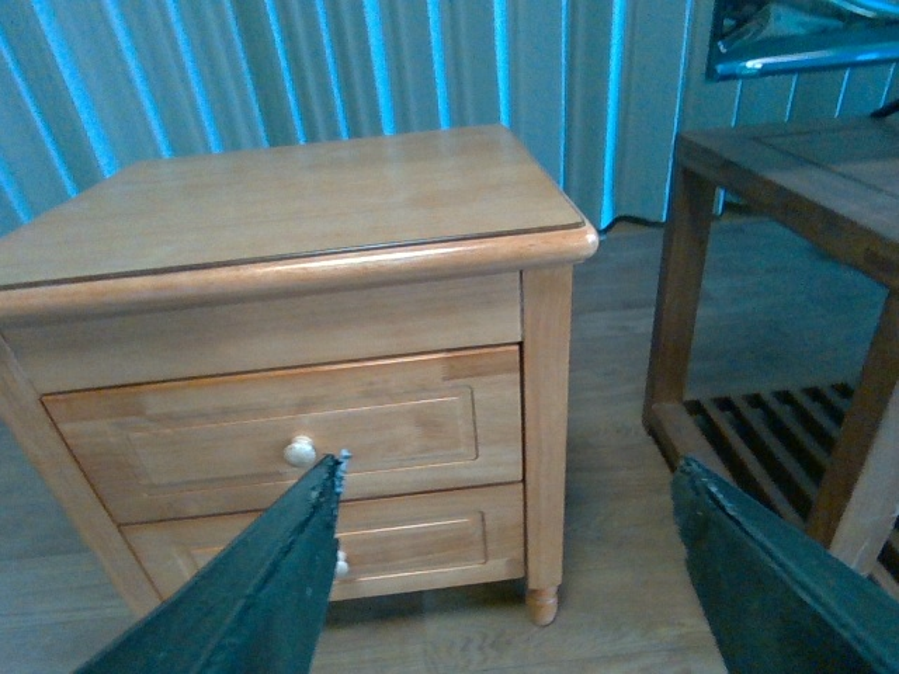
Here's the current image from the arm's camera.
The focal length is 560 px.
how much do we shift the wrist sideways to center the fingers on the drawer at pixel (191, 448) left 224 millimetres
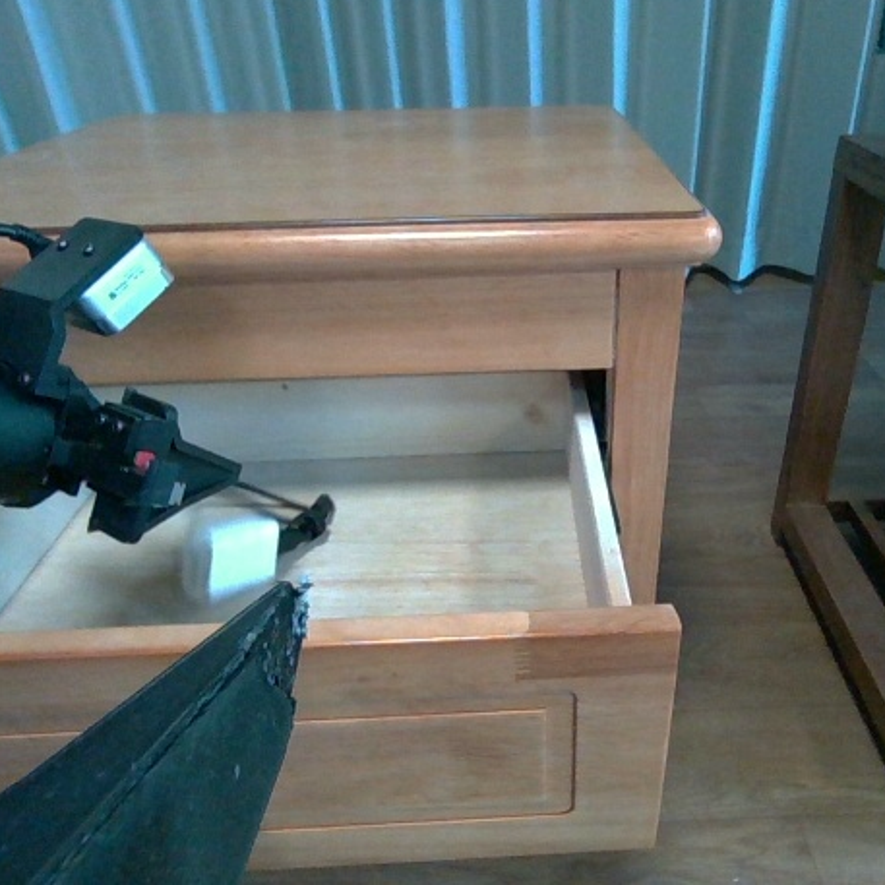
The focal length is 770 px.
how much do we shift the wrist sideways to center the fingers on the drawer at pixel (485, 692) left 29 millimetres
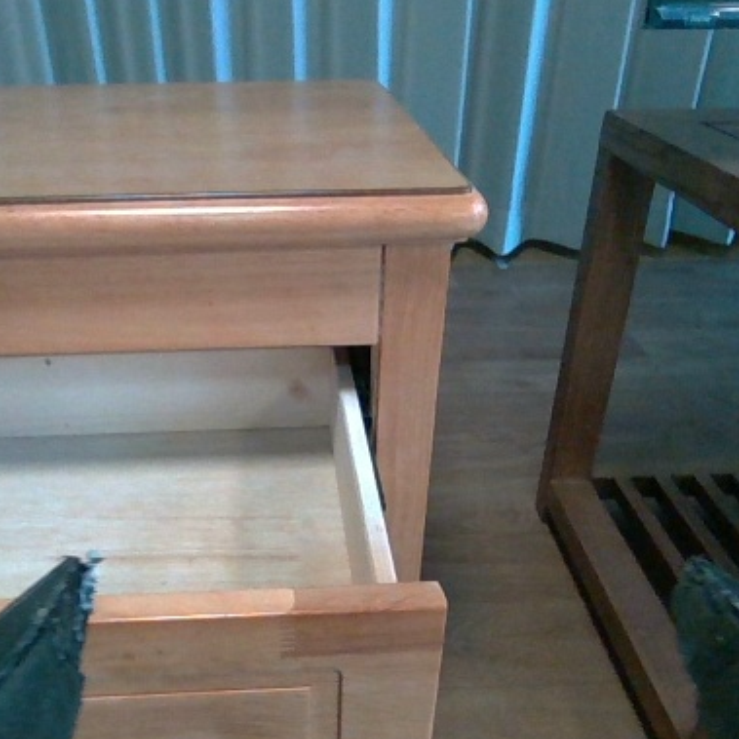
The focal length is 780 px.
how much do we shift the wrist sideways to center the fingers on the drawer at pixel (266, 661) left 23 millimetres
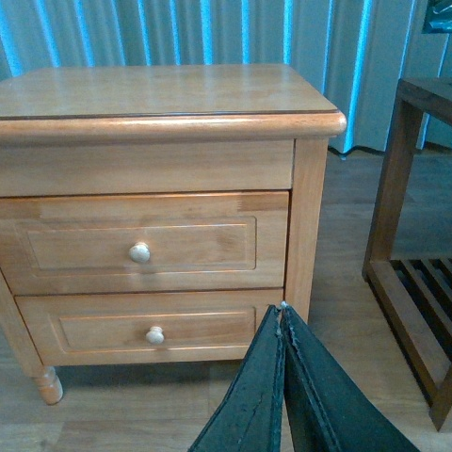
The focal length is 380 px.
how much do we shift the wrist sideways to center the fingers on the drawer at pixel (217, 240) left 38 millimetres
